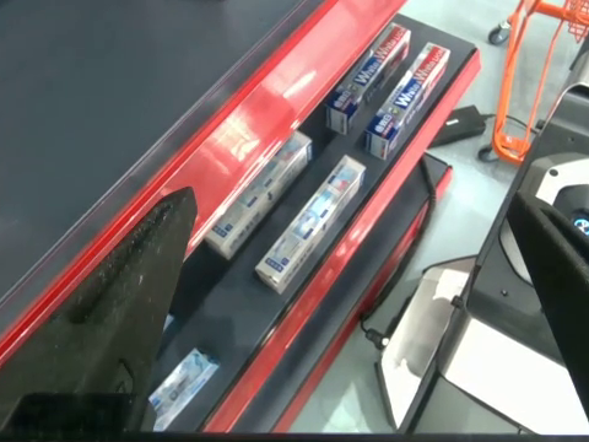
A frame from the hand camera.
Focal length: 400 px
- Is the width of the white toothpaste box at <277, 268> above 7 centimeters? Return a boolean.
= False
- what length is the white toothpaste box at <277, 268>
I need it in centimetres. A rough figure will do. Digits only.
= 24
